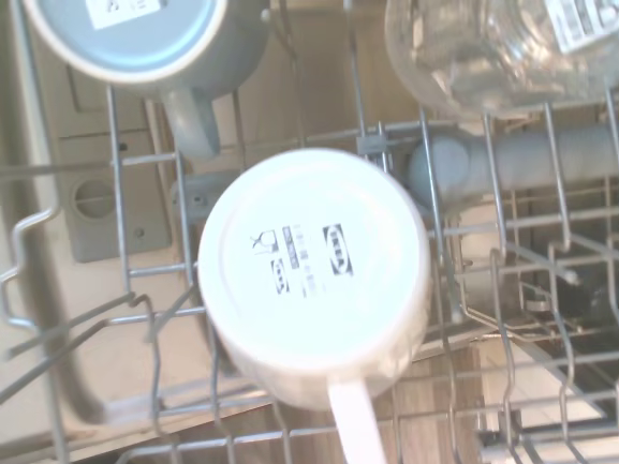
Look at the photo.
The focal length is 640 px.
| the white mug at (317,273) span across (centimetres) | 9.6 |
| depth at the blue-grey mug at (141,39) (centimetres) | 24.1 |
